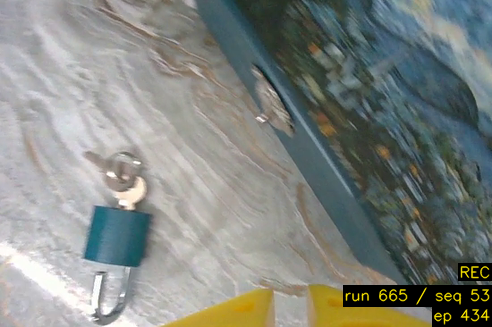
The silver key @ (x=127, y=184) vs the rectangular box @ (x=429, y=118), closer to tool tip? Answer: rectangular box
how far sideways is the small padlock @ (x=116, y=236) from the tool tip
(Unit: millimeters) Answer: 77 to the left
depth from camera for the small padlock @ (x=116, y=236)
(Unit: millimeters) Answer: 154
